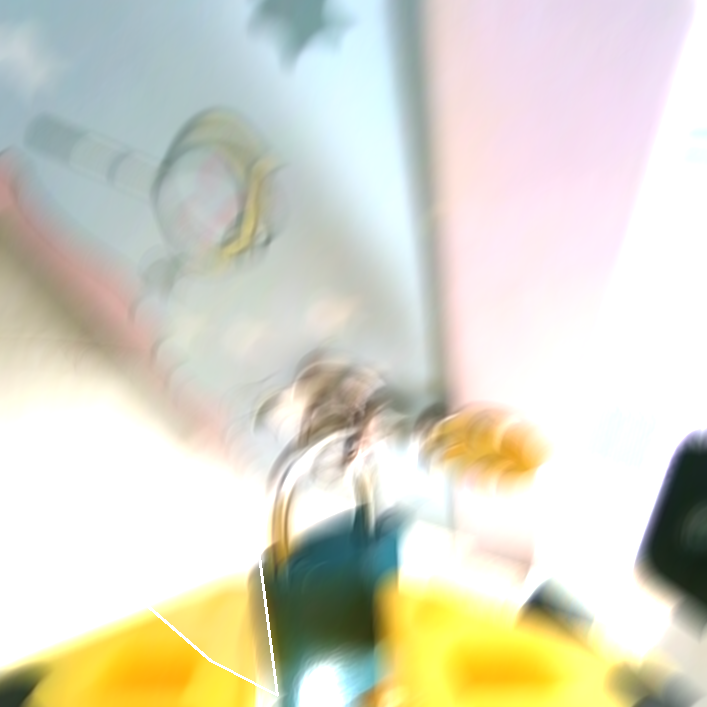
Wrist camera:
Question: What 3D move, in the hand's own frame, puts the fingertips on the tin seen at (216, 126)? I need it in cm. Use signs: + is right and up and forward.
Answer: (-1.0, +6.9, -0.9)

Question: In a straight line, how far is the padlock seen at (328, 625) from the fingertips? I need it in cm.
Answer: 0.5

